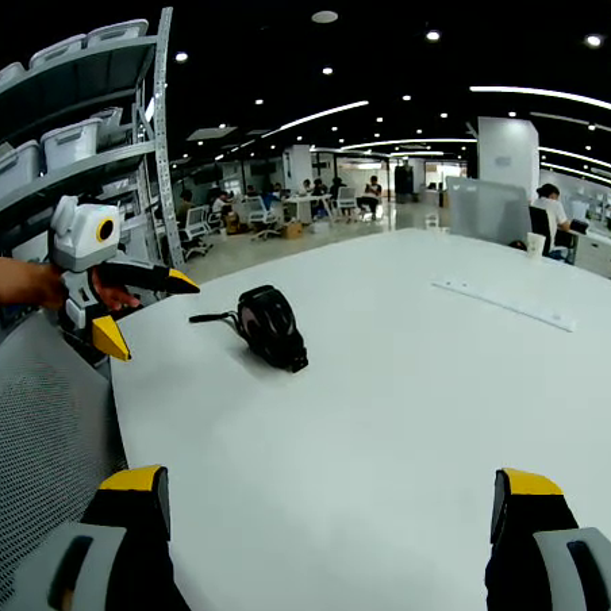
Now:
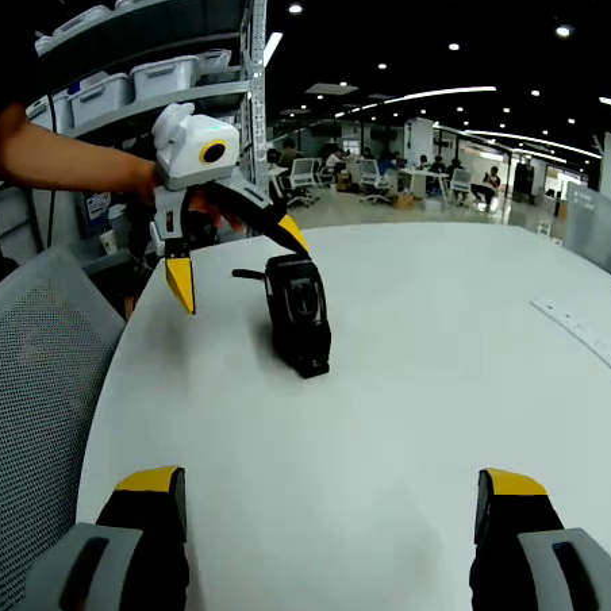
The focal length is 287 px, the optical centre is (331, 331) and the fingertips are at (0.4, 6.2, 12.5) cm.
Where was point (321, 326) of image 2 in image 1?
[293, 334]
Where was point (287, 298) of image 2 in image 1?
[269, 317]
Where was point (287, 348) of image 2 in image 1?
[273, 355]
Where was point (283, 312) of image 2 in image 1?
[266, 329]
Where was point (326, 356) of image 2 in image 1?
[304, 352]
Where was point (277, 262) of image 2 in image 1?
[252, 295]
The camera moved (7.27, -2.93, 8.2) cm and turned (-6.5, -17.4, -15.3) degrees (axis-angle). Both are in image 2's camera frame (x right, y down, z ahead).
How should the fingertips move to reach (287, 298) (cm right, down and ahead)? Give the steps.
Match in image 1: (269, 317)
Lens distortion: small
With the camera's turn undone = (269, 317) rotated by (6.5, 17.4, 15.3) degrees = (366, 280)
Parallax in x = 366 - 287 = 79 px
Pixels from centre = 366 - 331 = 35 px
Depth = (focal length * move right - pixels from centre * move ahead) / parallax = (287 * 7.27 - 35 * 8.2) / 79 = (2086.49 - 287) / 79 = 1799.49 / 79 = 22.8 cm
Right of the camera = (x - centre x) * depth / focal length = (287 - 331) * 22.8 / 287 = -3.5 cm
Down from the camera = (y - centre y) * depth / focal length = (298 - 331) * 22.8 / 287 = -2.6 cm
Offset = (right, down, depth) - fingertips = (-3.5, -2.6, 22.8) - (0.4, 6.2, 12.5) = (-3.9, -8.8, 10.3) cm
Between the fingers? no
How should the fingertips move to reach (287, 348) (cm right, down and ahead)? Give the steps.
Match in image 1: (273, 355)
Lens distortion: small
With the camera's turn undone = (273, 355) rotated by (6.5, 17.4, 15.3) degrees = (360, 318)
Parallax in x = 360 - 287 = 73 px
Pixels from centre = 360 - 331 = 29 px
Depth = (focal length * move right - pixels from centre * move ahead) / parallax = (287 * 7.27 - 29 * 8.2) / 73 = (2086.49 - 237.8) / 73 = 1848.69 / 73 = 25.3 cm
Right of the camera = (x - centre x) * depth / focal length = (287 - 331) * 25.3 / 287 = -3.9 cm
Down from the camera = (y - centre y) * depth / focal length = (348 - 331) * 25.3 / 287 = 1.5 cm
Offset = (right, down, depth) - fingertips = (-3.9, 1.5, 25.3) - (0.4, 6.2, 12.5) = (-4.3, -4.7, 12.8) cm
Between the fingers? no
